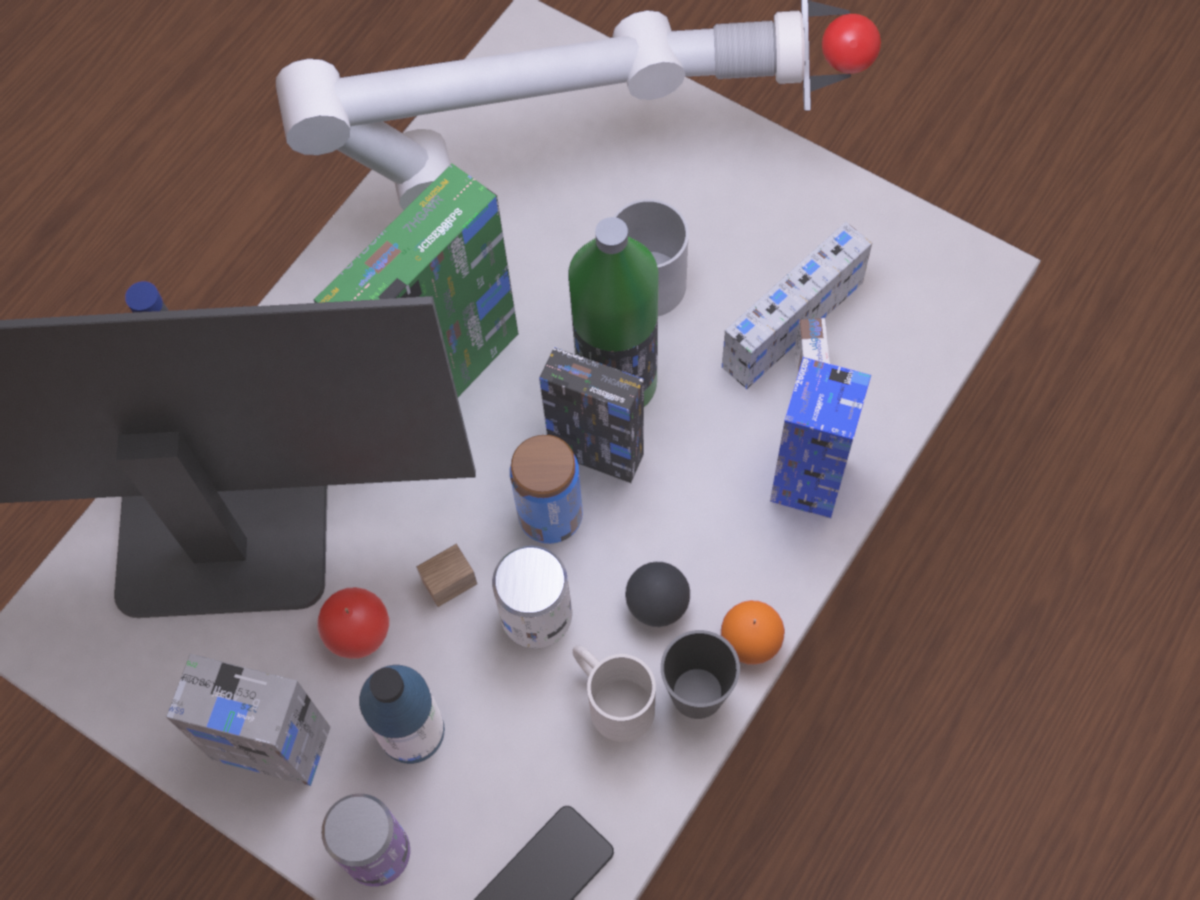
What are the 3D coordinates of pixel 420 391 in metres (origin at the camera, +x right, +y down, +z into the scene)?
(-0.156, -0.051, 1.405)

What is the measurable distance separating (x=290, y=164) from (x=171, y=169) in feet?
0.646

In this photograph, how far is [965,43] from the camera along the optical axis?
2.719 metres

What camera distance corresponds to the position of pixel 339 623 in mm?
1600

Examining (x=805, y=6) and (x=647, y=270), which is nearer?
(x=647, y=270)

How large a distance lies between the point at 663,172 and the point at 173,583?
0.724 meters

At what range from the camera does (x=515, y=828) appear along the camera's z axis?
1.578 meters

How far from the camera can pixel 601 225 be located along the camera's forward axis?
1492 millimetres

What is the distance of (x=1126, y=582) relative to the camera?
2.324 meters

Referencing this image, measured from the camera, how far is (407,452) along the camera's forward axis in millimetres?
1521

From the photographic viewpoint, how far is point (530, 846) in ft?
5.124

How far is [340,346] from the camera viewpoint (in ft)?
4.337

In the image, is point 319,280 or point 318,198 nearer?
point 319,280

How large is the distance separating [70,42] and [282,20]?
1.199 feet

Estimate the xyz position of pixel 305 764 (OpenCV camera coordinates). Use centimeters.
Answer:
(-28.5, 30.5, 156.1)

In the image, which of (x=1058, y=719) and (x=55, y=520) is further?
(x=55, y=520)

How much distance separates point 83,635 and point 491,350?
523 millimetres
